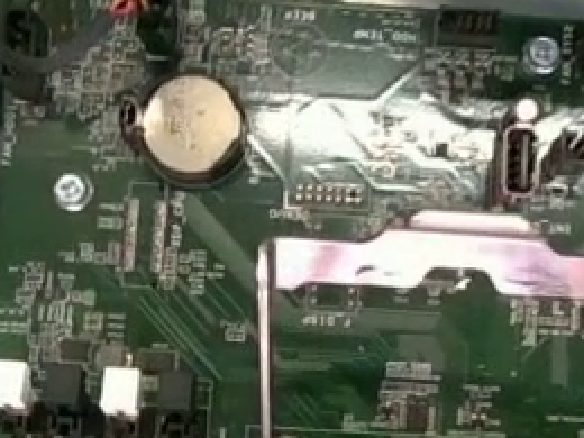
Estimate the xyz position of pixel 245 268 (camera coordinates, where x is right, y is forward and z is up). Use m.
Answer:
(-0.009, 0.183, -0.010)

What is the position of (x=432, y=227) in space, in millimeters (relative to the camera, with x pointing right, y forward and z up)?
(20, 127, -1)

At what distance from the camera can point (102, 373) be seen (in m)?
0.179

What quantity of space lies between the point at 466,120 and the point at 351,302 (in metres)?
0.045

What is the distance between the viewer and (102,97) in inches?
7.59

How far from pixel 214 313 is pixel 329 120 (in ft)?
0.152

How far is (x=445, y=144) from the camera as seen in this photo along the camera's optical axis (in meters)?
0.186

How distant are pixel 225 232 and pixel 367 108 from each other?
3.9cm

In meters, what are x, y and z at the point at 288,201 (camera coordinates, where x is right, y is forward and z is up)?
(0.000, 0.185, 0.003)

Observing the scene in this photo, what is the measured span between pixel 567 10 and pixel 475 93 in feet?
0.118

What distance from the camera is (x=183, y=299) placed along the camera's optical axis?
0.598 ft

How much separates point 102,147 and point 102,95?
0.011 m

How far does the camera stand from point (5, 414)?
0.550 feet

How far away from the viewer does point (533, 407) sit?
17.3 cm

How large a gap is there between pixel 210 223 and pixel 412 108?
0.048 metres

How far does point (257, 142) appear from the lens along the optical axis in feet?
0.619

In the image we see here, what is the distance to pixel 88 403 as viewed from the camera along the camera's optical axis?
16.7 centimetres

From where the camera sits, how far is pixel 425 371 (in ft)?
0.577
